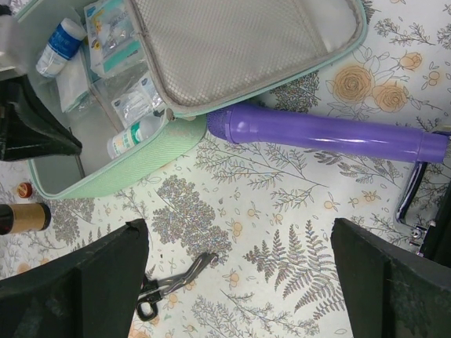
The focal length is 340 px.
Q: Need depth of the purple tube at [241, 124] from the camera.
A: 35.1 centimeters.
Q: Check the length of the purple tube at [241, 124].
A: 22.8 centimeters.
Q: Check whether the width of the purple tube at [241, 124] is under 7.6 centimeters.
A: Yes.
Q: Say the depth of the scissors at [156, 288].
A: 44.4 centimeters.
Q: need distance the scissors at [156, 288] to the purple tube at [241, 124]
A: 24.7 centimeters.
